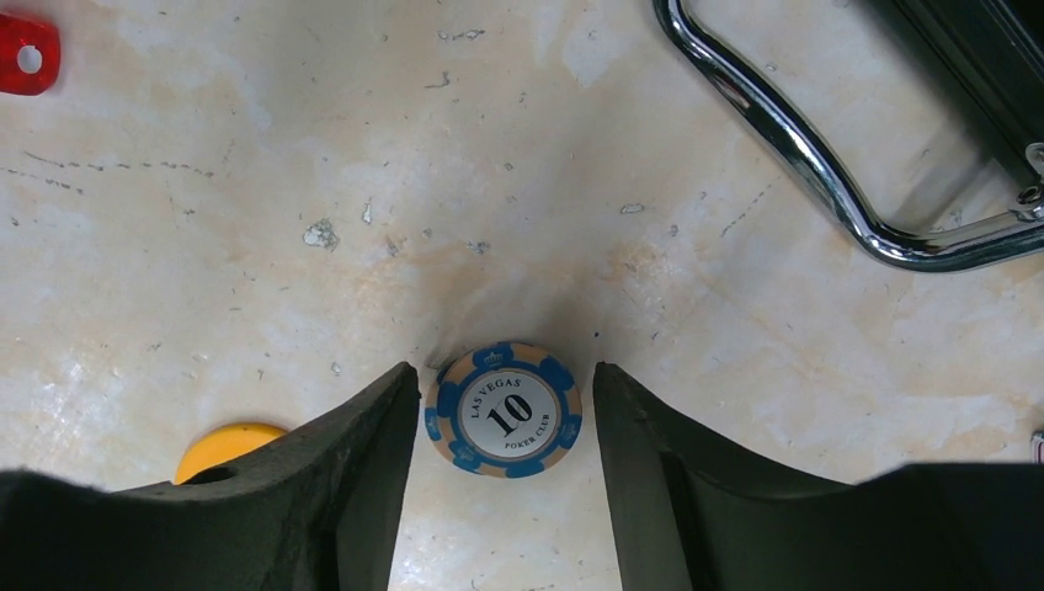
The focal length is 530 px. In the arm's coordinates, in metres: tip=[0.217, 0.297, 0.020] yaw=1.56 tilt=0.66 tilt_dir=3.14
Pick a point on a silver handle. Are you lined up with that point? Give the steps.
Silver handle: at (1002, 237)
Spot straight below the gripper: (508, 372)
Error right in the picture ≈ 0.114 m
Error up in the picture ≈ 0.040 m
Picture right, in the arm's axes = (cos(yaw), sin(yaw)) = (cos(1.56), sin(1.56)) = (0.011, 1.000)
Picture up, in the arm's axes = (-sin(yaw), cos(yaw)) = (-1.000, 0.011)
Move = error right · picture right + error up · picture up = 0.114 · (0.011, 1.000) + 0.040 · (-1.000, 0.011) = (-0.039, 0.114) m
Goal = tip + move = (0.217, 0.297) + (-0.039, 0.114) = (0.178, 0.411) m
Length of the move = √((-0.039)² + 0.114²) = 0.120 m
Lined up (within 0.02 m)? 0.120 ≥ 0.02, so no
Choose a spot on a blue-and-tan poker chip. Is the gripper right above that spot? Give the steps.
Blue-and-tan poker chip: at (501, 405)
Spot straight below the gripper: (508, 372)
Error right in the picture ≈ -0.002 m
Error up in the picture ≈ -0.010 m
Picture right, in the arm's axes = (cos(yaw), sin(yaw)) = (cos(1.56), sin(1.56)) = (0.011, 1.000)
Picture up, in the arm's axes = (-sin(yaw), cos(yaw)) = (-1.000, 0.011)
Move = error right · picture right + error up · picture up = -0.002 · (0.011, 1.000) + (-0.010) · (-1.000, 0.011) = (0.010, -0.002) m
Goal = tip + move = (0.217, 0.297) + (0.010, -0.002) = (0.227, 0.295) m
Length of the move = √(0.010² + (-0.002)²) = 0.010 m
Lined up (within 0.02 m)? 0.010 < 0.02, so yes
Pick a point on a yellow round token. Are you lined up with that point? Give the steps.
Yellow round token: at (229, 442)
Spot straight below the gripper: (508, 372)
Error right in the picture ≈ -0.085 m
Error up in the picture ≈ -0.025 m
Picture right, in the arm's axes = (cos(yaw), sin(yaw)) = (cos(1.56), sin(1.56)) = (0.011, 1.000)
Picture up, in the arm's axes = (-sin(yaw), cos(yaw)) = (-1.000, 0.011)
Move = error right · picture right + error up · picture up = -0.085 · (0.011, 1.000) + (-0.025) · (-1.000, 0.011) = (0.024, -0.085) m
Goal = tip + move = (0.217, 0.297) + (0.024, -0.085) = (0.241, 0.212) m
Length of the move = √(0.024² + (-0.085)²) = 0.088 m
Lined up (within 0.02 m)? 0.088 ≥ 0.02, so no
